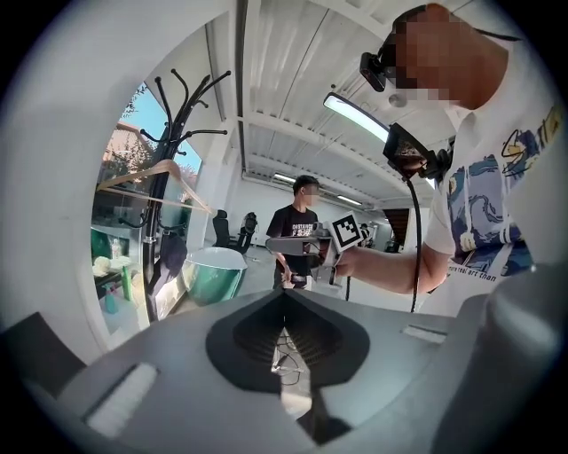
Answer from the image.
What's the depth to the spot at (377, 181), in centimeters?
315.7
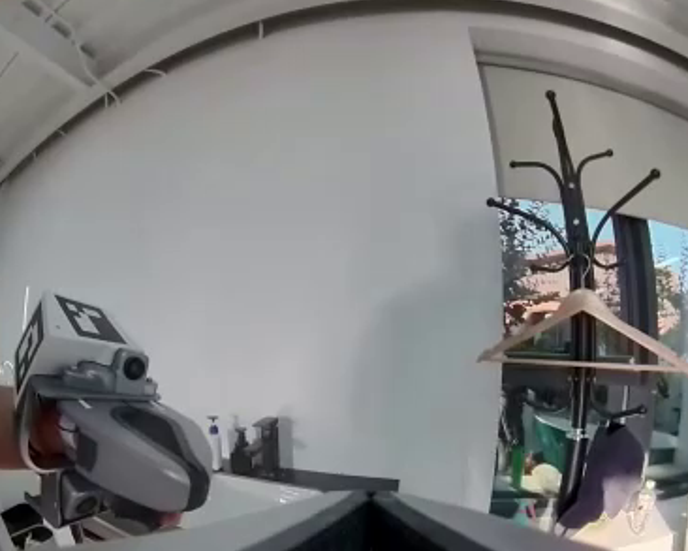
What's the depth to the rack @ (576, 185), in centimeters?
53.8
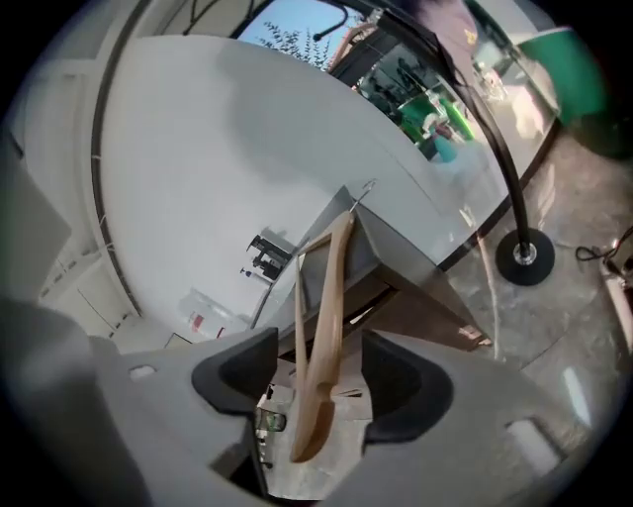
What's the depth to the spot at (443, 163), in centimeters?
49.6
